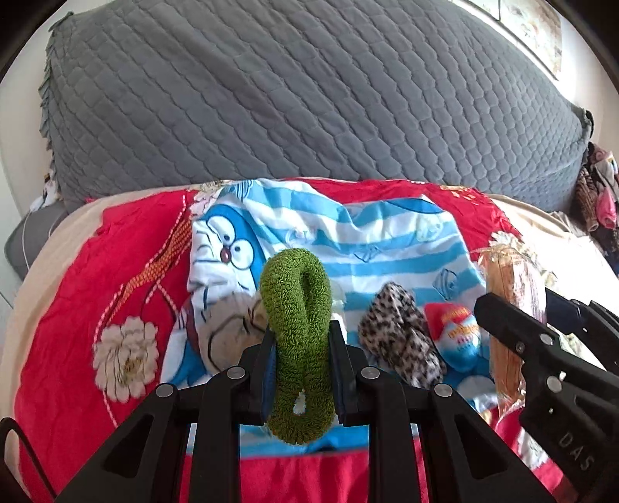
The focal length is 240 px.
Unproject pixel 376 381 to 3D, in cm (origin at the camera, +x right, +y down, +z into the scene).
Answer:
(2.5, 4.1, 7.4)

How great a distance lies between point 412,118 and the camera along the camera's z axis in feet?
1.371

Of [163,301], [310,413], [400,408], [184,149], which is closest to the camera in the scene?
[400,408]

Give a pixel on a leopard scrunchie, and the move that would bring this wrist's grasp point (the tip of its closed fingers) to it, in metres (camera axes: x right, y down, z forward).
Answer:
(399,341), offset (0.076, 0.027, 0.048)

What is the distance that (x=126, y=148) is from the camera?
1.181 feet

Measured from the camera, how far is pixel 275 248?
0.262 m

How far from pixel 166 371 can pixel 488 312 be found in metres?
0.211

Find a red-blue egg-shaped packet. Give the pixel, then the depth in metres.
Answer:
(457,337), 0.172 metres

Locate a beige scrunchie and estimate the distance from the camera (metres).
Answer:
(228,329), 0.172 metres

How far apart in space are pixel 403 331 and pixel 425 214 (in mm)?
136

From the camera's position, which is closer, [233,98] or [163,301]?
[163,301]

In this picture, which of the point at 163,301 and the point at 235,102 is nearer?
the point at 163,301

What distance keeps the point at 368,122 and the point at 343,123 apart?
0.183 ft

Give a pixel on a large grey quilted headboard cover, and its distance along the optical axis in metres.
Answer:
(310, 97), 0.378 metres

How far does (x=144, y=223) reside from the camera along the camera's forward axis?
30.2 cm

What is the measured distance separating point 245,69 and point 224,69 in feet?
0.137

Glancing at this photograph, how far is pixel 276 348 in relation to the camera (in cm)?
10.0

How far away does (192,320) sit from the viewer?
0.173m

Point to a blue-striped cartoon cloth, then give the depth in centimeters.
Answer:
(368, 240), 25.6 centimeters

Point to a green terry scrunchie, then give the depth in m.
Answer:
[296,302], 0.106 m

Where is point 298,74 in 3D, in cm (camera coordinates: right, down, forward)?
(-1.3, -36.1, 34.6)

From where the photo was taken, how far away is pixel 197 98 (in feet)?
1.125

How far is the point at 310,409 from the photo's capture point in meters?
0.093
